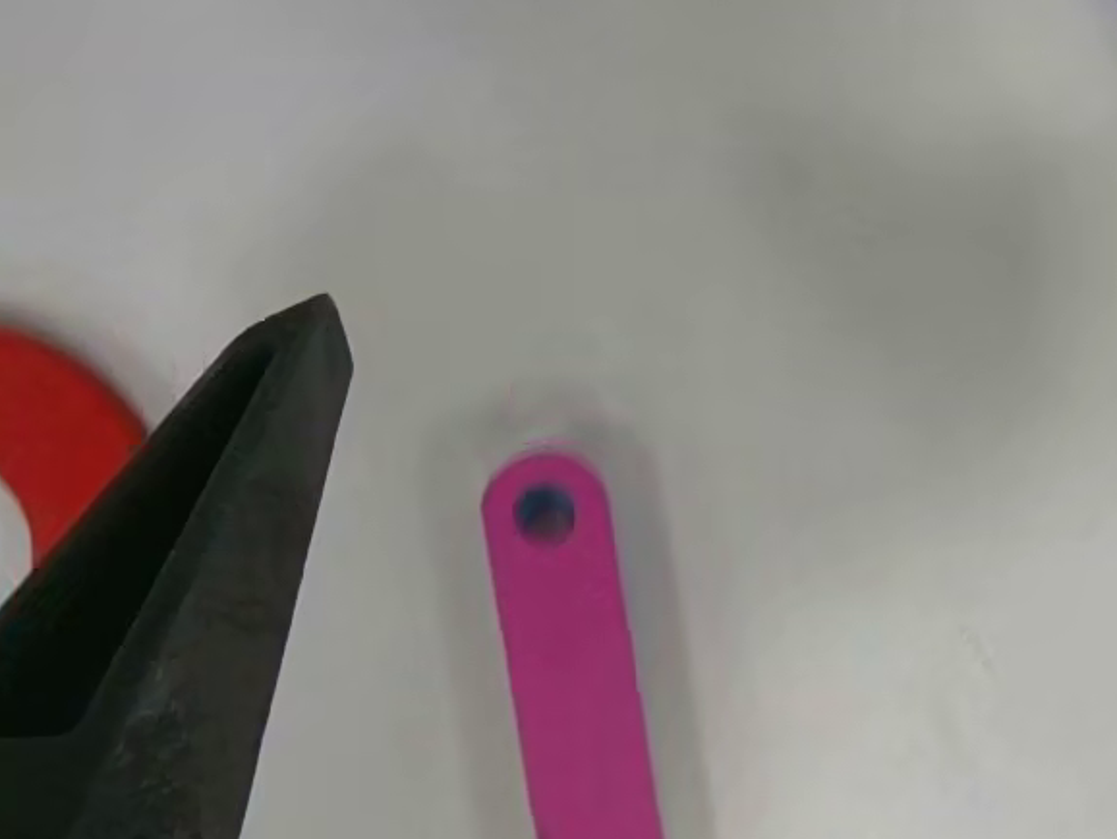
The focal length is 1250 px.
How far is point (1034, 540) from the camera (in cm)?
21.1
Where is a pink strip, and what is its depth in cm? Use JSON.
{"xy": [549, 517], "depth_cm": 20.0}
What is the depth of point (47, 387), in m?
0.188
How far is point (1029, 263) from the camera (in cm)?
20.8
